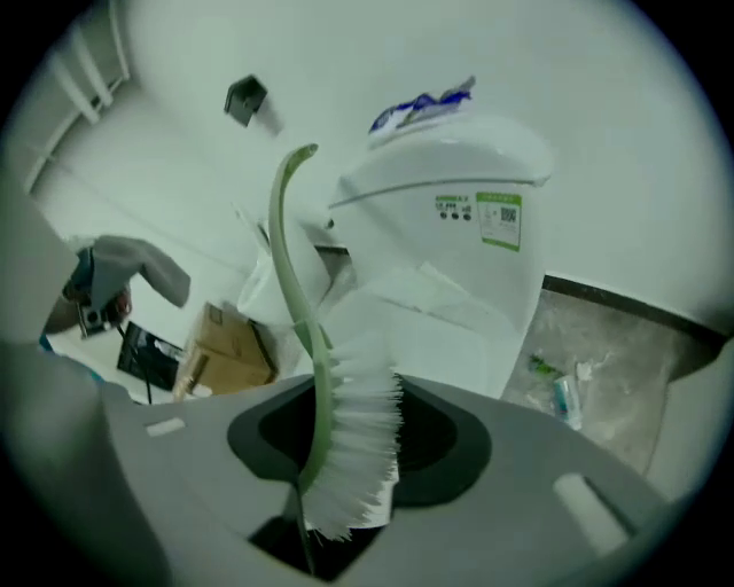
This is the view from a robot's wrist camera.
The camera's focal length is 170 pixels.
Prompt: I need the actual distance from the point at (x=469, y=347) to the point at (x=450, y=225), not the on-screen one. [metres]
Response: About 0.205 metres, straight-line.

Prompt: What's the distance from my viewpoint to the point at (x=232, y=248) (metres)?
Response: 1.327 metres, roughly.

Prompt: What is the distance between the camera and the point at (x=469, y=347) (metres)?
Response: The point at (x=469, y=347) sits about 0.263 metres away.

Prompt: Could you estimate how far the point at (x=293, y=203) is from the camera (metres)?
Response: Somewhere near 1.028 metres.

Prompt: Is the point at (x=254, y=256) farther from the camera than the point at (x=415, y=209)? (Y/N)
Response: Y

Prompt: Depth order question: does the point at (x=450, y=225) come after the point at (x=348, y=185) going away from the camera? (Y/N)
Response: N

